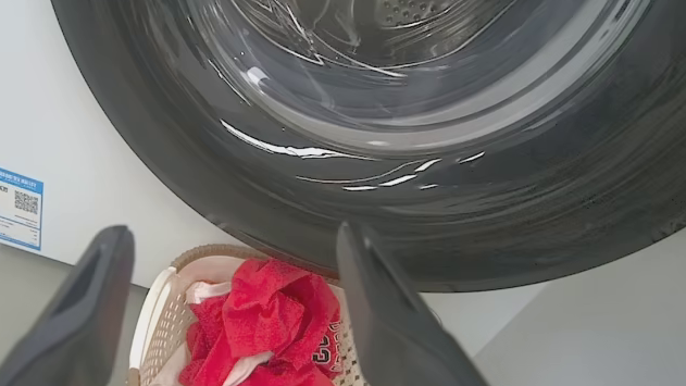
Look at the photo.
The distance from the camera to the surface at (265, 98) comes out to 457 mm.
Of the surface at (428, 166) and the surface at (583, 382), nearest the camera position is the surface at (428, 166).
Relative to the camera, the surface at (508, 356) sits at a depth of 828 mm.
